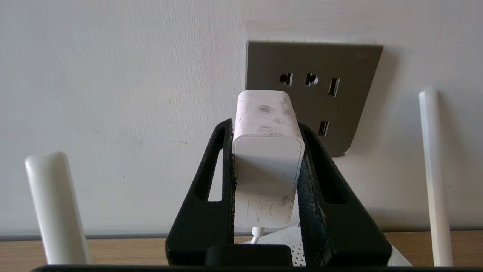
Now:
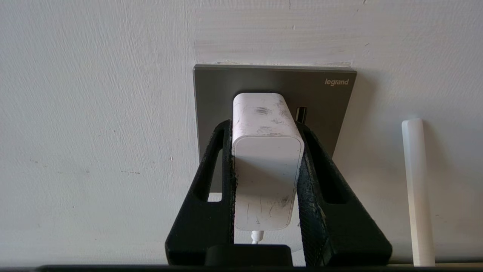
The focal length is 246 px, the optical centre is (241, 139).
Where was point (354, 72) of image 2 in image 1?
[381, 47]
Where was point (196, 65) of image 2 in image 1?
[248, 42]
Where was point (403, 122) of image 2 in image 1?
[421, 92]
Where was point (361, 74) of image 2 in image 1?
[386, 49]
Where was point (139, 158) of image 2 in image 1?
[188, 127]
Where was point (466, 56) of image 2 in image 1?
[478, 33]
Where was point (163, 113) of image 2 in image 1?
[214, 85]
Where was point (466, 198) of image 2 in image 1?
[478, 168]
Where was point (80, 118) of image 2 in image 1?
[142, 91]
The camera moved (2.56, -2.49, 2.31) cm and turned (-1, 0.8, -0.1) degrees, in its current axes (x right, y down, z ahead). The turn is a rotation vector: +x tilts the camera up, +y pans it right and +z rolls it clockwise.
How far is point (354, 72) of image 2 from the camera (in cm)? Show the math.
Match in image 1: (381, 47)
Lens distortion: small
Corrected for the turn = (381, 47) rotated by (1, -0.8, 0.1) degrees = (378, 43)
Shift in y = 43 - 72 = -29 px
Pixels from centre = 43 - 139 = -96 px
Depth = (focal length × move down - pixels from centre × move ahead) / shift = (246 × (-2.49) - (-96) × 2.31) / (-29) = (-612.54 - (-221.76)) / (-29) = -390.78 / (-29) = 13.5 cm
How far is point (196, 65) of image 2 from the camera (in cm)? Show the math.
Match in image 1: (248, 42)
Lens distortion: small
Corrected for the turn = (248, 42) rotated by (1, -0.8, 0.1) degrees = (245, 37)
Shift in x = 245 - 196 = 49 px
Pixels from centre = 245 - 241 = 4 px
Depth = (focal length × move right - pixels from centre × move ahead) / shift = (246 × 2.56 - 4 × 2.31) / 49 = (629.76 - 9.24) / 49 = 620.52 / 49 = 12.7 cm
